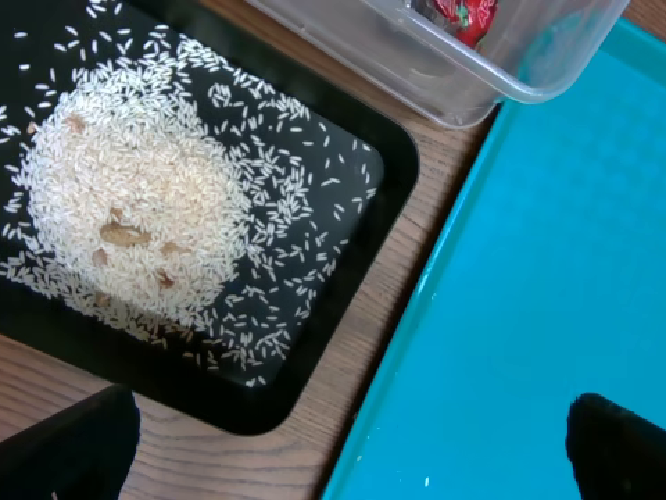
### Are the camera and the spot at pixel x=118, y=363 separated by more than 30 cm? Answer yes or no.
No.

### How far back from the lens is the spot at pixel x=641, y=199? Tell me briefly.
Depth: 28.6 cm.

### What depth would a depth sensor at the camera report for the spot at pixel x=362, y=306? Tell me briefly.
Close to 28.1 cm.

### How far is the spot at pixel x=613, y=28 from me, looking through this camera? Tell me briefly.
Somewhere near 25.8 cm.

